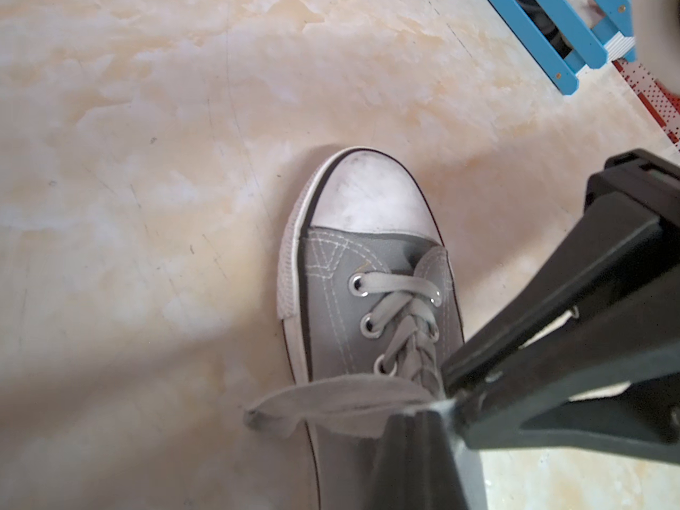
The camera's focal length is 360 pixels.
1. Is the distance from the camera to the point at (x=560, y=485) greater than the distance to the point at (x=308, y=86)?
No.
2. Which is nearer in depth, the point at (x=532, y=153) or the point at (x=474, y=408)?
That would be the point at (x=474, y=408).
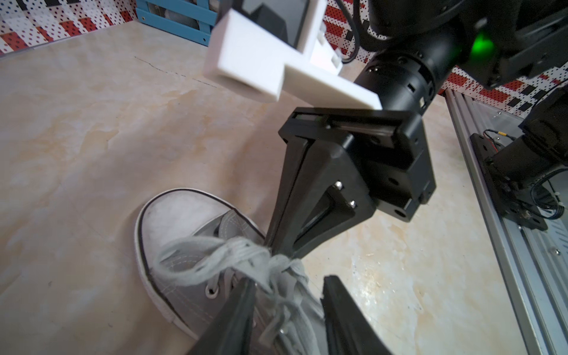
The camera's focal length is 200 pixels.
3. Is the distance from the camera to the point at (x=502, y=223) greater than the distance to the point at (x=399, y=25)?
Yes.
4. Which is nearer in depth, the point at (x=98, y=236) or the point at (x=429, y=268)?
That would be the point at (x=98, y=236).
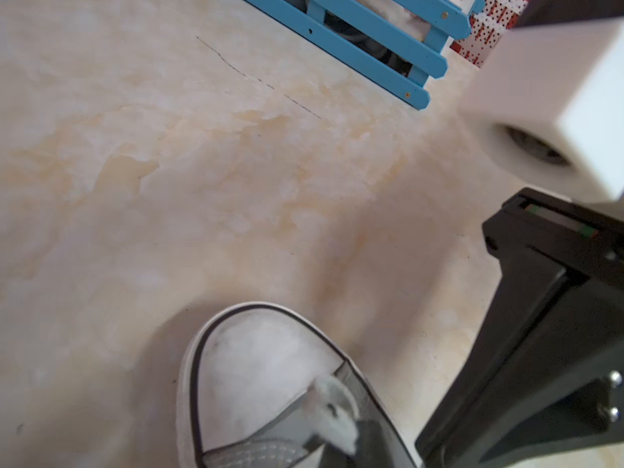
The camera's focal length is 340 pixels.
5. Is the distance from the camera to the point at (x=256, y=275) greater than the distance to the point at (x=354, y=101)?
No.
6. Which is nearer in depth, the point at (x=347, y=85) or the point at (x=550, y=239)?
That would be the point at (x=550, y=239).
